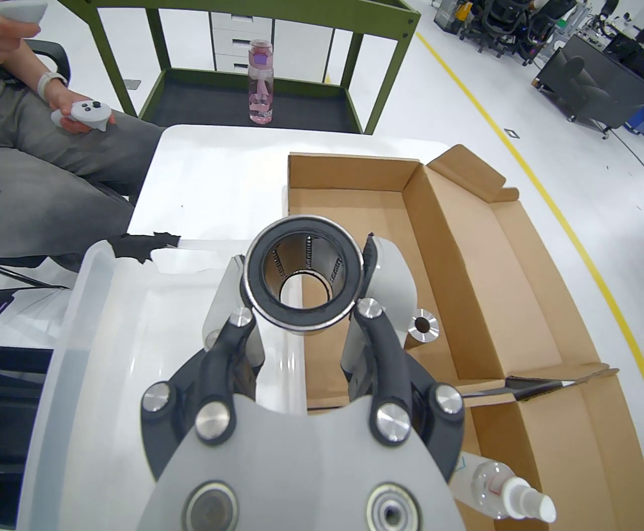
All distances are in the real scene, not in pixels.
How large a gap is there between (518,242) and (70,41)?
318.8 centimetres

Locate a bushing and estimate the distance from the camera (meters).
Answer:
[424, 327], 0.269 meters

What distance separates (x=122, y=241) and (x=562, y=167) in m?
2.748

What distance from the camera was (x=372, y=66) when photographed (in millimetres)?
2081

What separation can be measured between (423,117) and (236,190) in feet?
6.169

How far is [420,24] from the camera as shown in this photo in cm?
293.7

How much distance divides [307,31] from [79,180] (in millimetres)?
1688

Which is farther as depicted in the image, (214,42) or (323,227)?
(214,42)

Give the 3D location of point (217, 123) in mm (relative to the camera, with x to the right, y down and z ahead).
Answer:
(-304, -412, 739)

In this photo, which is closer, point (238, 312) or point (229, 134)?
point (238, 312)

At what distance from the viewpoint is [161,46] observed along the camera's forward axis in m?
0.714

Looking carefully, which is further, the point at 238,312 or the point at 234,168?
the point at 234,168

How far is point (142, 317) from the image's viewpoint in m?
0.282

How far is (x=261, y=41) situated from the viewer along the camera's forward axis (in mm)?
625

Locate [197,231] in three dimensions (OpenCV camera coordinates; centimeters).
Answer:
(-17.2, -3.5, 35.0)

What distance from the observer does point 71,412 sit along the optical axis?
0.222 metres

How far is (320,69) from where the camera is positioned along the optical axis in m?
1.633

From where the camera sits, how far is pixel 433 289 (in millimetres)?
341

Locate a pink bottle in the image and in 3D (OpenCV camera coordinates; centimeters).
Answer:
(261, 83), at (-15.4, -50.2, 68.1)

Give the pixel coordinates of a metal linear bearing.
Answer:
(304,311)
